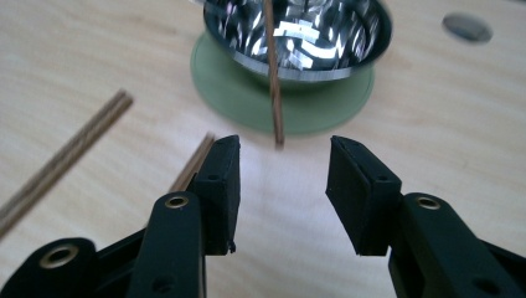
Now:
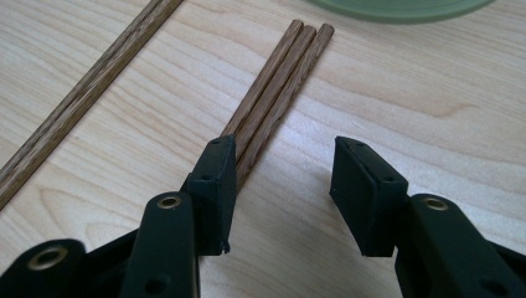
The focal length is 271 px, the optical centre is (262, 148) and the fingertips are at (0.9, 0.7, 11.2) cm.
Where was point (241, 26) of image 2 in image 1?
[170, 134]
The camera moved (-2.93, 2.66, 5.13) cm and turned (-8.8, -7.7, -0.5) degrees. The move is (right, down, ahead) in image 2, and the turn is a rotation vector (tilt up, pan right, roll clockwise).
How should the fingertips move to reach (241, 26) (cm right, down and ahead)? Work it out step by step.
Same point in image 1: (170, 134)
Lens distortion: small
Corrected for the turn = (170, 134) rotated by (8.8, 7.7, 0.5) degrees = (208, 92)
Parallax in y = 92 - 26 = 66 px
Pixels from centre = 92 - 148 = -56 px
Depth = (focal length · move down - pixels from centre · move ahead) / parallax = (271 · 2.66 - (-56) · 5.13) / 66 = (720.86 - (-287.28)) / 66 = 1008.14 / 66 = 15.3 cm
Right of the camera = (x - centre x) · depth / focal length = (241 - 262) · 15.3 / 271 = -1.2 cm
Down from the camera = (y - centre y) · depth / focal length = (26 - 148) · 15.3 / 271 = -6.9 cm
From the fingertips = (right, down, depth) - fingertips = (-1.2, -6.9, 15.3) - (0.9, 0.7, 11.2) = (-2.1, -7.6, 4.1) cm
Between the fingers? no
